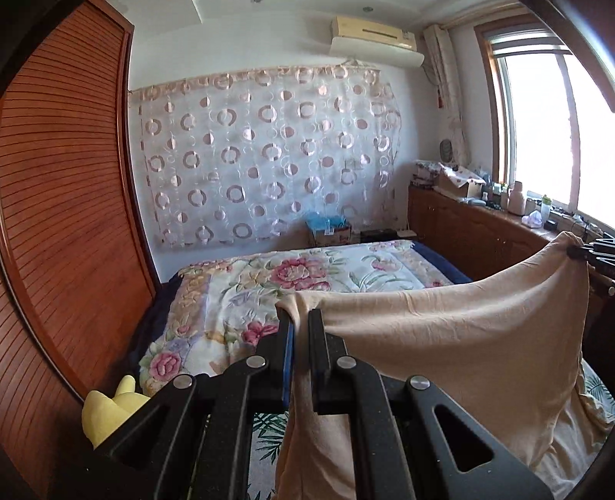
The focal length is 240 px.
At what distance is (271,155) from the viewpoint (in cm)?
167.4

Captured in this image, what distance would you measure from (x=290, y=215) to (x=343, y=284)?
1.046 meters

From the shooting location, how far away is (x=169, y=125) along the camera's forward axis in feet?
4.608

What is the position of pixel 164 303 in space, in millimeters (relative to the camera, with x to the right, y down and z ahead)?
(-563, 182, 848)

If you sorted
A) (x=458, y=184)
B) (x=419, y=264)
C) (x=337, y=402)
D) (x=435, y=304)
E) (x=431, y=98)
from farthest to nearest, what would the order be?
1. (x=431, y=98)
2. (x=458, y=184)
3. (x=419, y=264)
4. (x=435, y=304)
5. (x=337, y=402)

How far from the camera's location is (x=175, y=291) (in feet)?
3.073

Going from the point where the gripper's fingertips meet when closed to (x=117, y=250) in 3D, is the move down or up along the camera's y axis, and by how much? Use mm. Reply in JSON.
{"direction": "up", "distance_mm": 65}

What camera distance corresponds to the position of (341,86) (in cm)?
151.1

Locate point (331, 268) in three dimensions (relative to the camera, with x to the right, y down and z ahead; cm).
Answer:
(14.2, 4.6, 112.9)

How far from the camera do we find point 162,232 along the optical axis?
5.707 feet

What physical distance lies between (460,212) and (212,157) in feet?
6.160

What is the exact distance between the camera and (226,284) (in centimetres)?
101.9

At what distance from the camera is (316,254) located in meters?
1.279

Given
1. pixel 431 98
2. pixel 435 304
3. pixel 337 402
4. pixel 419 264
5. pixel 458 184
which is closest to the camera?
pixel 337 402

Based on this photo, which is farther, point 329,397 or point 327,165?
point 327,165

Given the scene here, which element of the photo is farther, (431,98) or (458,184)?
(431,98)

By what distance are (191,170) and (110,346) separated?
1.436 metres

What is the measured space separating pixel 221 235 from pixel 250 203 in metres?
0.349

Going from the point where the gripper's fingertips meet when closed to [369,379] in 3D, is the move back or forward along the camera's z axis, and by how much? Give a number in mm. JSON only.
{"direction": "back", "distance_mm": 64}

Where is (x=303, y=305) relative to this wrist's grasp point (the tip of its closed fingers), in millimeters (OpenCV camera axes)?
(1, -7, 7)

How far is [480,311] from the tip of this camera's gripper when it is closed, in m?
0.158

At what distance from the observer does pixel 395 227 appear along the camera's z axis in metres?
2.088

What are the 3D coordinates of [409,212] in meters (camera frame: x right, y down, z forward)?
(1.017, -0.439, 2.060)

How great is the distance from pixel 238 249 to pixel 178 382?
6.289 ft

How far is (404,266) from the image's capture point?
1.097 metres

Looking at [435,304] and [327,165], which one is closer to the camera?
[435,304]

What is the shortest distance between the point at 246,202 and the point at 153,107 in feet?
3.771
